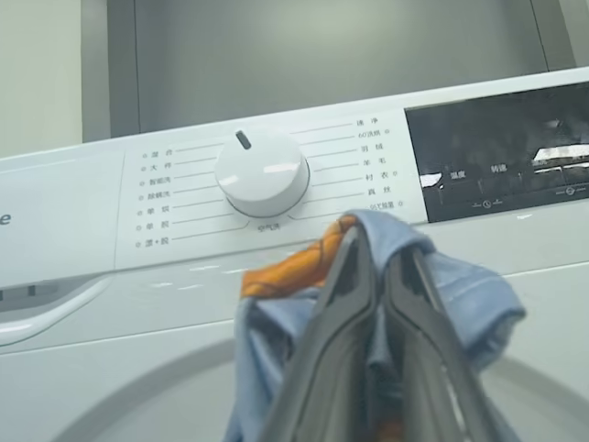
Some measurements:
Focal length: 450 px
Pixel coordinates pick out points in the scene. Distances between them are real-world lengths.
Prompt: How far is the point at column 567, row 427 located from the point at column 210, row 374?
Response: Straight line: 20.8 cm.

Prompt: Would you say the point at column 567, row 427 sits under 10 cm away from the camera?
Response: No.

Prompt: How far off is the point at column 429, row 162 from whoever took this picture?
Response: 24.7 cm or so.

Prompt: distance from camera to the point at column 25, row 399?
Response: 29.3 cm from the camera.

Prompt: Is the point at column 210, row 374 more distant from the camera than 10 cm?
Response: Yes.

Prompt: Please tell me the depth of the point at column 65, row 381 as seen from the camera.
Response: Around 29.0 cm.

